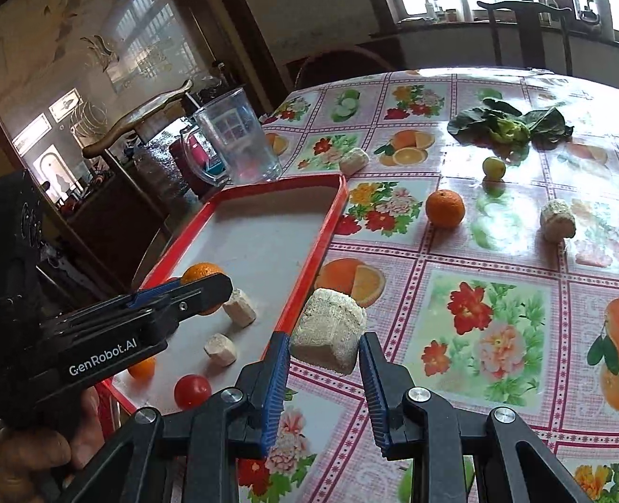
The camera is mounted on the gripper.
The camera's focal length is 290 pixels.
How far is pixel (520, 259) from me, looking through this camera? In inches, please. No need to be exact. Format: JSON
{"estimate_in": 7}
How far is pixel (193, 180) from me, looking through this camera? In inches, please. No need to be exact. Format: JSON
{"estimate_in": 21}
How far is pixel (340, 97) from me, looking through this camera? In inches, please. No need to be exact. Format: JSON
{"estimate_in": 18}
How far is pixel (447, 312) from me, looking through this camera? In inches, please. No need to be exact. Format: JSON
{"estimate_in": 7}
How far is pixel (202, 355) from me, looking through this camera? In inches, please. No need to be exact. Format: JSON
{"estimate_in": 9}
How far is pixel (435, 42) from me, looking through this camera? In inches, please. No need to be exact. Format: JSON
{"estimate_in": 41}
